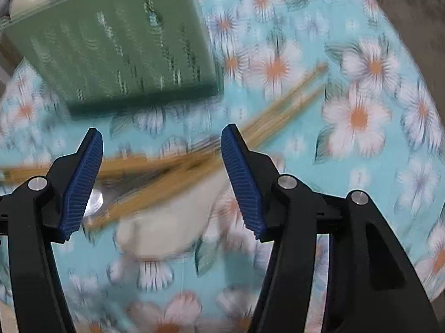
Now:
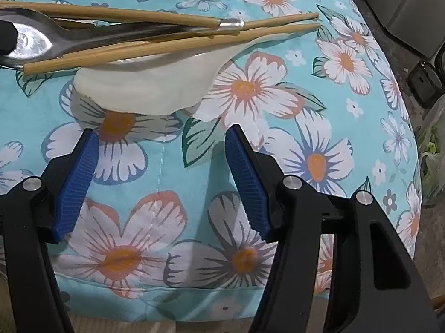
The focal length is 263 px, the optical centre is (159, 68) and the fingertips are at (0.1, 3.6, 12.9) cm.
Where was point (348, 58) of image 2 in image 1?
[361, 112]
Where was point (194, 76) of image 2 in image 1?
[202, 202]
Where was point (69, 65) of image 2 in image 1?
[114, 218]
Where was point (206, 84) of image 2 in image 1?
[210, 208]
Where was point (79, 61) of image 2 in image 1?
[117, 215]
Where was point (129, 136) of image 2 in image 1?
[160, 261]
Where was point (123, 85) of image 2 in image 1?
[150, 226]
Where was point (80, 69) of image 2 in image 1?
[121, 219]
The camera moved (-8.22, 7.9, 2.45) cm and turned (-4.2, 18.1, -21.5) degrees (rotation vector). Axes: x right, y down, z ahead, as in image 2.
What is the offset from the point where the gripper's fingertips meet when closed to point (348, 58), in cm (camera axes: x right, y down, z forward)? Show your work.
Match in image 1: (361, 112)
Lens distortion: large, but it has little effect on this depth
Corrected for the turn = (361, 112) rotated by (4.2, -18.1, 21.5) degrees = (231, 133)
Parallax in x = 231 - 348 = -117 px
Pixels from centre = 231 - 159 = 72 px
Depth = (focal length * move right - pixels from centre * move ahead) / parallax = (263 * (-8.22) - 72 * 2.45) / (-117) = (-2161.86 - 176.4) / (-117) = -2338.26 / (-117) = 20.0 cm
Right of the camera ~ 17.7 cm
Down from the camera ~ -1.0 cm
From the fingertips = (right, down, depth) - fingertips = (17.7, -1.0, 20.0) - (0.1, 3.6, 12.9) = (17.6, -4.6, 7.1) cm
Between the fingers? no
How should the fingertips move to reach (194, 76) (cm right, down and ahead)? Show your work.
Match in image 1: (202, 202)
Lens distortion: large, but it has little effect on this depth
Corrected for the turn = (202, 202) rotated by (4.2, -18.1, 21.5) degrees = (72, 173)
Parallax in x = 72 - 194 = -122 px
Pixels from centre = 72 - 159 = -87 px
Depth = (focal length * move right - pixels from centre * move ahead) / parallax = (263 * (-8.22) - (-87) * 2.45) / (-122) = (-2161.86 - (-213.15)) / (-122) = -1948.71 / (-122) = 16.0 cm
Right of the camera = (x - centre x) * depth / focal length = (194 - 159) * 16.0 / 263 = 2.1 cm
Down from the camera = (y - centre y) * depth / focal length = (76 - 68) * 16.0 / 263 = 0.5 cm
From the fingertips = (right, down, depth) - fingertips = (2.1, 0.5, 16.0) - (0.1, 3.6, 12.9) = (2.0, -3.1, 3.1) cm
Between the fingers? no
